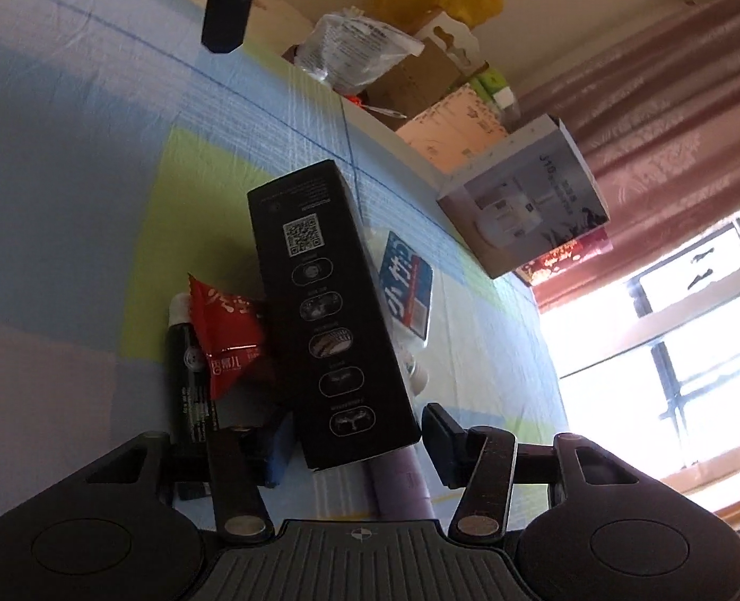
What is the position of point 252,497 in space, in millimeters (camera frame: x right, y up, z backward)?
(-21, -36, -64)

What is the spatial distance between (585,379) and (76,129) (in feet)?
5.756

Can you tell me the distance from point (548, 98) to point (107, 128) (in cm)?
201.7

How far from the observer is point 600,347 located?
1.438m

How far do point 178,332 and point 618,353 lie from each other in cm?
166.9

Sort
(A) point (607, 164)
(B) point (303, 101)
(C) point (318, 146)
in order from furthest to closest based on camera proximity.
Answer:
(A) point (607, 164) → (B) point (303, 101) → (C) point (318, 146)

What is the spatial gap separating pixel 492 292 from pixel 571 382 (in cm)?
133.4

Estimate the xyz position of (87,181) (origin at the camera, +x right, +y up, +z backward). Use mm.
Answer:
(-117, 51, -130)

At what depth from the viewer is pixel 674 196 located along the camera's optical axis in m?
1.161

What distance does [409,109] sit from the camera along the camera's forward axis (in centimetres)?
112.3

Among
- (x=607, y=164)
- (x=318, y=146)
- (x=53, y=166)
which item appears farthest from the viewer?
(x=607, y=164)

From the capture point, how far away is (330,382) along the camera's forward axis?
4.96 inches

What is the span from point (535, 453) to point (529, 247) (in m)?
0.458

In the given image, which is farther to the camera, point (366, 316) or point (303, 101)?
point (303, 101)

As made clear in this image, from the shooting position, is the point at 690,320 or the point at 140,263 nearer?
the point at 140,263

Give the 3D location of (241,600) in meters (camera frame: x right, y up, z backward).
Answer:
(-0.017, -0.039, -0.039)

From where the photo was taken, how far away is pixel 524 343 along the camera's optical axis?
0.455m

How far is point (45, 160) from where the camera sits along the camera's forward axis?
0.115 meters

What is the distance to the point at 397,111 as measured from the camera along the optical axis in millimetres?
1142

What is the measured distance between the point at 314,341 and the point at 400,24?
153.2cm

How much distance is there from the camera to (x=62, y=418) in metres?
0.088

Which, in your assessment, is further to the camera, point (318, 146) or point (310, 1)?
point (310, 1)

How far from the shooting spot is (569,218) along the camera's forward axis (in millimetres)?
458
